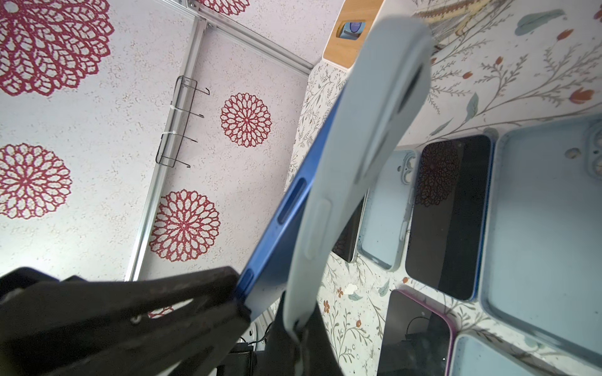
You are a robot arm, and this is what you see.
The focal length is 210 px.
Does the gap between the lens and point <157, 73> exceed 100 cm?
No.

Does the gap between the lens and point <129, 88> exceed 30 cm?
Yes.

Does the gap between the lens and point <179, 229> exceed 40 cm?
Yes.

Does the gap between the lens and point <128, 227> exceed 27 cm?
Yes.

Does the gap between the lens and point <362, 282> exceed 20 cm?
Yes.

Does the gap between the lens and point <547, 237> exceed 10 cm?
Yes.

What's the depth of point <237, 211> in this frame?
It's 72.1 cm away.

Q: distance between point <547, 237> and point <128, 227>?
Looks like 80.8 cm.

